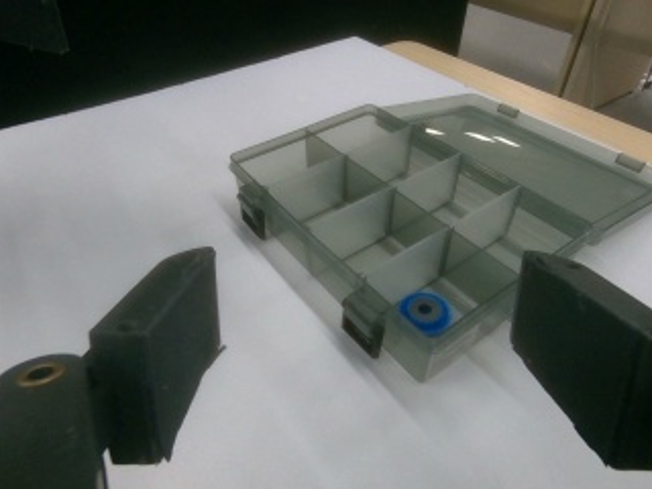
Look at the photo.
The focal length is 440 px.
Is it the case that point (451,45) lies farther from the camera than point (400,424)? (yes/no) Answer: yes
Give me the depth of point (39,257). Give it in inches. A rough figure will do. Answer: 12 in
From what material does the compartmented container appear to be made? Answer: Translucent plastic
Find the distance between the box at (424,214) and the camera. Give it in inches. A rough figure will do. Answer: 10 in
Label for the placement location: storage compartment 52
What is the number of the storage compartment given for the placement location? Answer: Compartment 52
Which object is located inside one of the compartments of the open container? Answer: A blue ring
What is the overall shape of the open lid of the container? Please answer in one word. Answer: Rectangular
